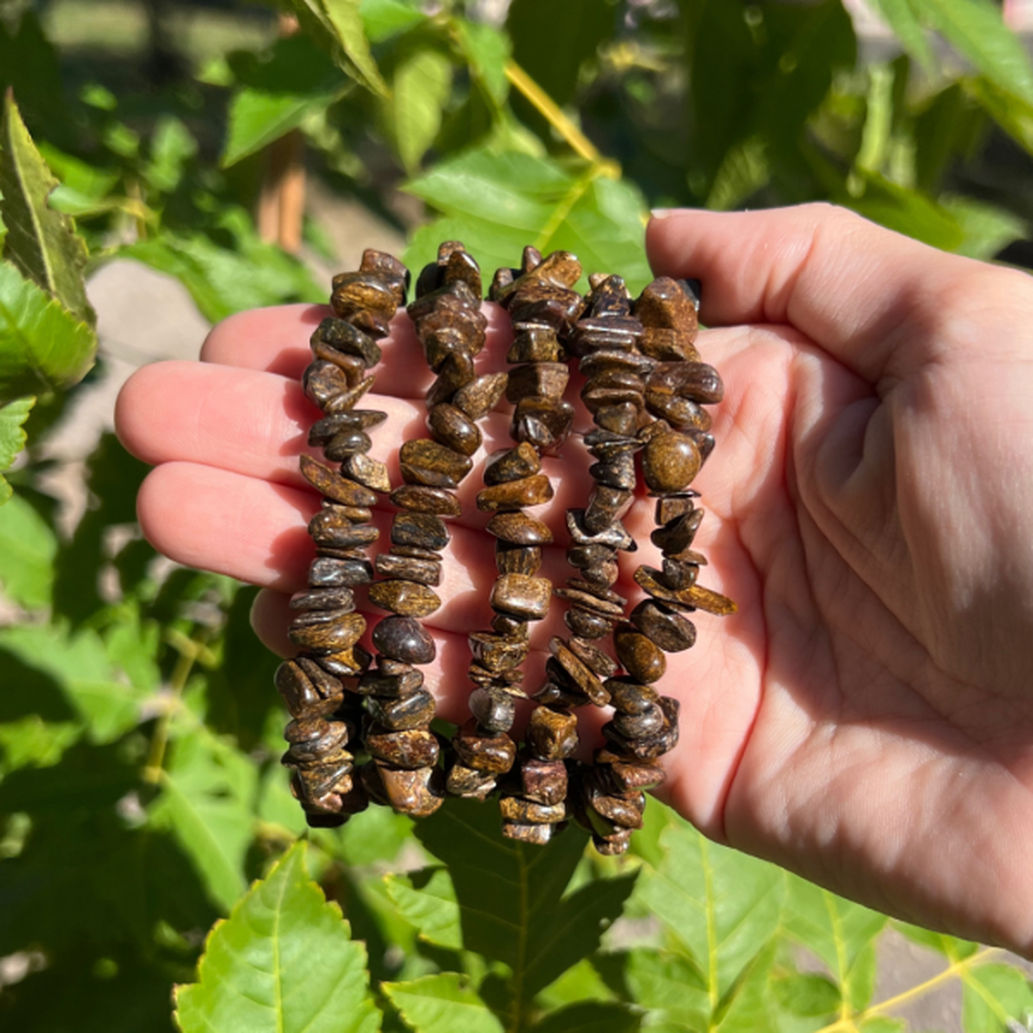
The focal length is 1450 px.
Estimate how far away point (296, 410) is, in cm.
22.7
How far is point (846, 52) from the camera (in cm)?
25.3
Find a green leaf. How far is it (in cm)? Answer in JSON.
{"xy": [532, 214], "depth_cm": 23.7}
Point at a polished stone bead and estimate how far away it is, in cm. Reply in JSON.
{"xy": [684, 594], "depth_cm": 21.1}
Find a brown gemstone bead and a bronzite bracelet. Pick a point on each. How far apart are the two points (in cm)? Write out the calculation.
Brown gemstone bead: at (336, 484), depth ≈ 21.1 cm
Bronzite bracelet: at (581, 665), depth ≈ 21.0 cm
Offset in the image plane ≈ 4.4 cm
Depth offset = 21.1 − 21.0 = 0.1 cm
Distance = √(offset in the image plane² + depth offset²) = √(4.4² + 0.1²) = 4.4 cm
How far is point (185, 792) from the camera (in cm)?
25.3
